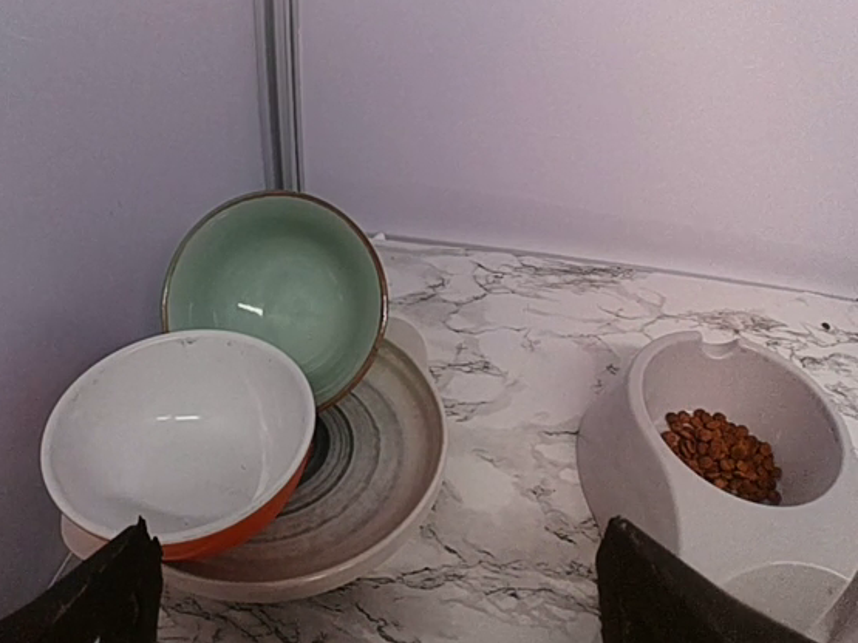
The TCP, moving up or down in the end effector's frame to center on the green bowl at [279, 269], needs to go 0.9 in down.
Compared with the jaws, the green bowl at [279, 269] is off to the left.
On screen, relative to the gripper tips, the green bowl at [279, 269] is higher.
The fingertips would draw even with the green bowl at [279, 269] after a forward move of 8.1 in.
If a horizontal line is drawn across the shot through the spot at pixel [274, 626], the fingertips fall above it.
